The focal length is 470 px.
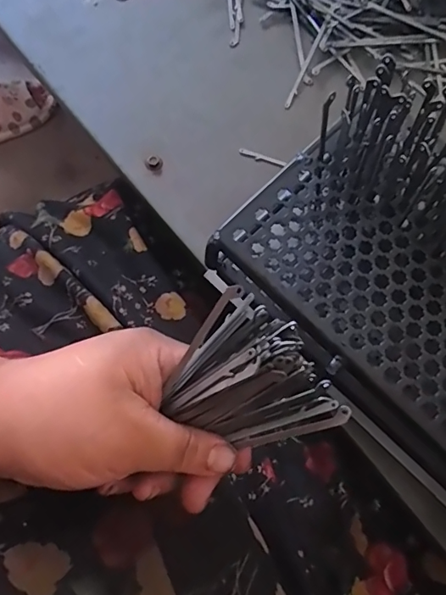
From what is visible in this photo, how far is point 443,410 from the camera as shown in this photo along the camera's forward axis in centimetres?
28.8

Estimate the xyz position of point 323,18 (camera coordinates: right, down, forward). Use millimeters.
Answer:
(89, -246, 415)

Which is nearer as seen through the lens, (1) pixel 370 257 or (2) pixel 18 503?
(2) pixel 18 503

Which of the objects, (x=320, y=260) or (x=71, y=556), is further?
(x=320, y=260)

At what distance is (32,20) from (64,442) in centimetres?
38.8

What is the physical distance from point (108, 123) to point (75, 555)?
1.032 feet

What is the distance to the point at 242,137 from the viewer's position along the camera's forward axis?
387 millimetres

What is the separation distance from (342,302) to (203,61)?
27.5 centimetres

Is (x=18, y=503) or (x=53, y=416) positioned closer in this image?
(x=53, y=416)

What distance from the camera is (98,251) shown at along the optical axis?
0.40 metres

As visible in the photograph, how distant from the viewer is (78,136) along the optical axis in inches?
38.57

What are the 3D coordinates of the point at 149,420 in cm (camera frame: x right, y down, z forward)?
(-3.2, 5.4, 20.5)

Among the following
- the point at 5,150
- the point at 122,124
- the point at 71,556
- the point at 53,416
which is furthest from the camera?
the point at 5,150

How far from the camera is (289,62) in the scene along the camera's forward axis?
1.330 ft

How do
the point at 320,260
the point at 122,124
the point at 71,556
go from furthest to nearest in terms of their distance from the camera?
the point at 122,124, the point at 320,260, the point at 71,556

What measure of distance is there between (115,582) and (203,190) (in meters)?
0.27

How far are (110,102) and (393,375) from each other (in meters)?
0.31

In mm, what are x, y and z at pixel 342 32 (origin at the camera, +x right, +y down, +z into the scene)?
(104, -230, 409)

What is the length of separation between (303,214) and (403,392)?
12.7 cm

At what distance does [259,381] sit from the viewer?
0.672ft

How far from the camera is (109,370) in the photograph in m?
0.20

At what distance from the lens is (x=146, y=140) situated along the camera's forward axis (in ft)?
1.27

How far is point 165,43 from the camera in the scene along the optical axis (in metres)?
0.41
